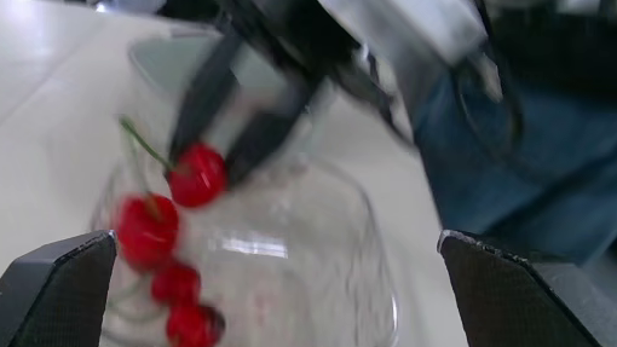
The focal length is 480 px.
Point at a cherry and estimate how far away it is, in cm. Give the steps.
Pixel: (199, 177)
Endpoints: (179, 161), (216, 197)
Apparent span = √((216 - 179)² + (197 - 161)²) = 52 px
Physical span ≈ 2.8 cm
Depth = focal length × physical span / apparent span = 480 × 2.8 / 52 = 25.8 cm
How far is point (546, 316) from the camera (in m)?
0.068
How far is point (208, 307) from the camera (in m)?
0.243
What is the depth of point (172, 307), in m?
0.243
